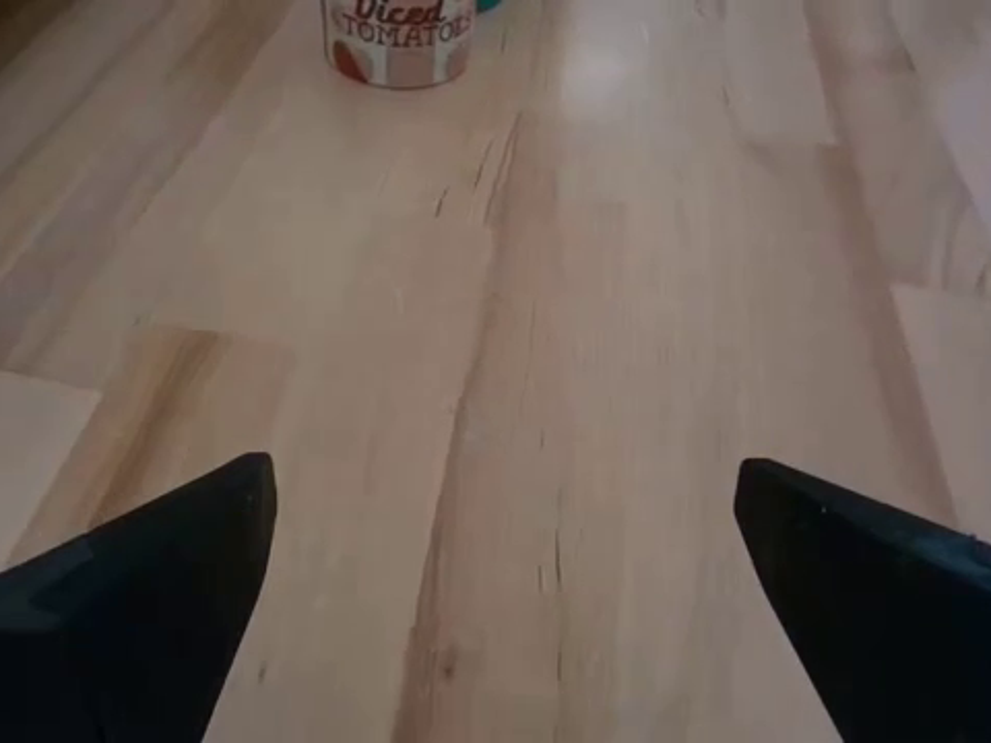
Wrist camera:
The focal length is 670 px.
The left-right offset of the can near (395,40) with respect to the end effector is 3.6 cm to the left.
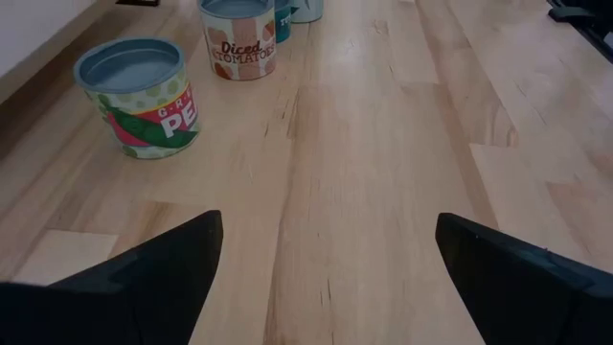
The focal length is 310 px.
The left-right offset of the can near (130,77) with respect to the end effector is 12.9 cm to the left.
